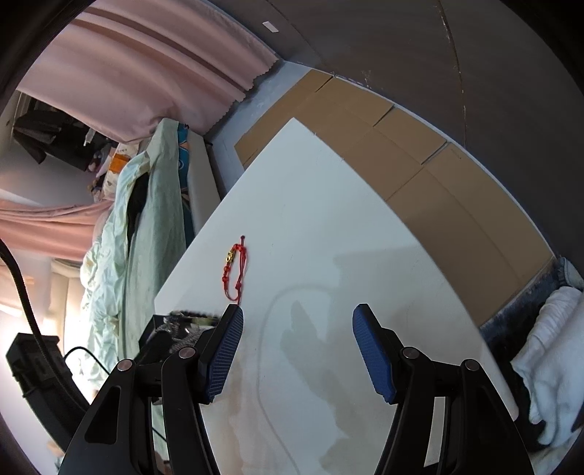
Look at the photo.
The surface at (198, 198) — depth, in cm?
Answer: 81.8
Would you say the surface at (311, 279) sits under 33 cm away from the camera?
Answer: Yes
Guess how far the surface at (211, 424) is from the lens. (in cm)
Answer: 22.4
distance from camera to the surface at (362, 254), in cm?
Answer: 15.7
